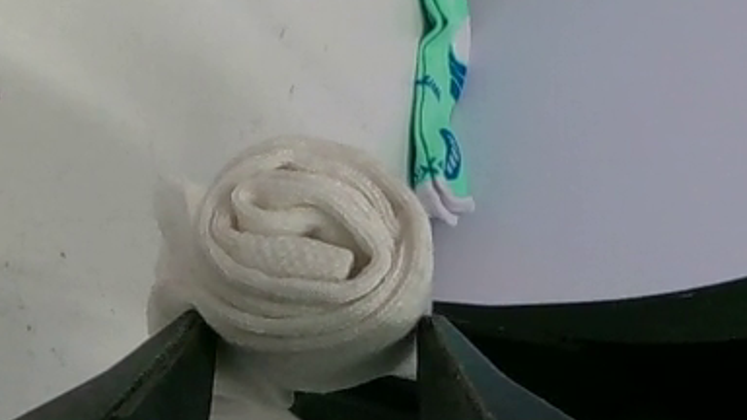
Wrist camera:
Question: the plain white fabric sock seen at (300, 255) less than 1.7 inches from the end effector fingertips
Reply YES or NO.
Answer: YES

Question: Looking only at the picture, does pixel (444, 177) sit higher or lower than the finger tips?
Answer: higher

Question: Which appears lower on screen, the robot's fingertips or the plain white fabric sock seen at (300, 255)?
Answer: the robot's fingertips

